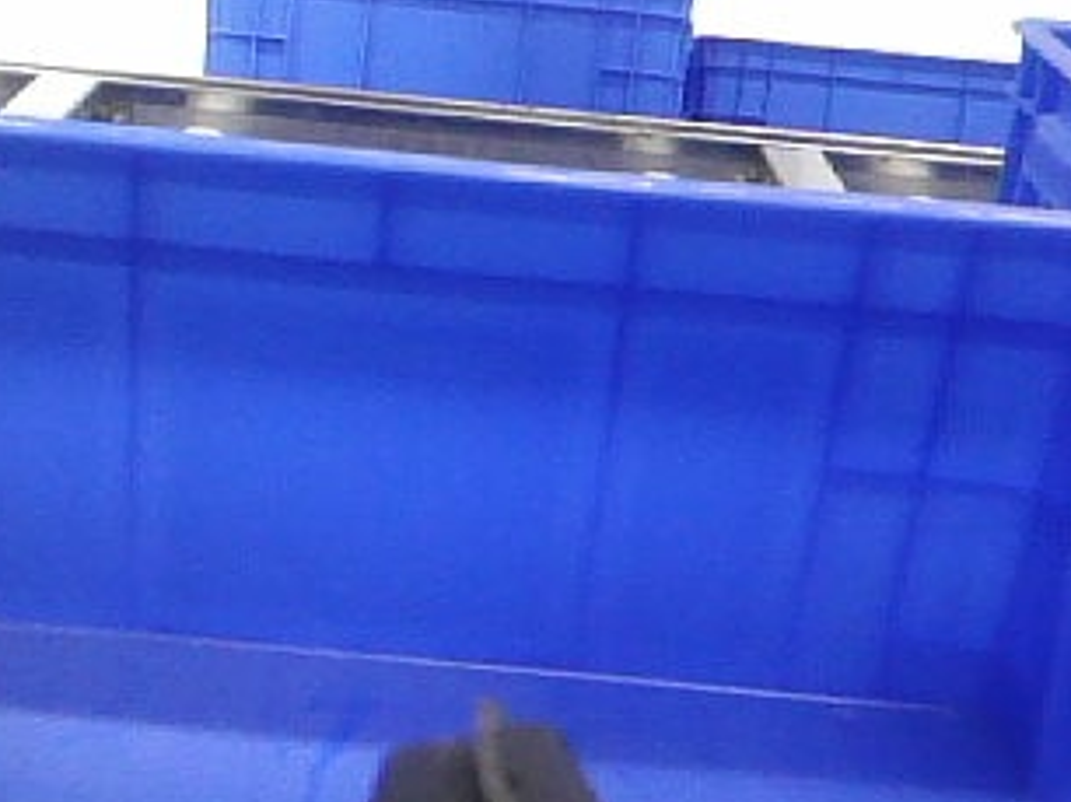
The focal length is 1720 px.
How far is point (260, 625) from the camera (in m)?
0.527
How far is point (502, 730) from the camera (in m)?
0.110
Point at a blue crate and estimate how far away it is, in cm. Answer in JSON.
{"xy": [295, 12], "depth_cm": 152.3}
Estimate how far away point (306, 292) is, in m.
0.486
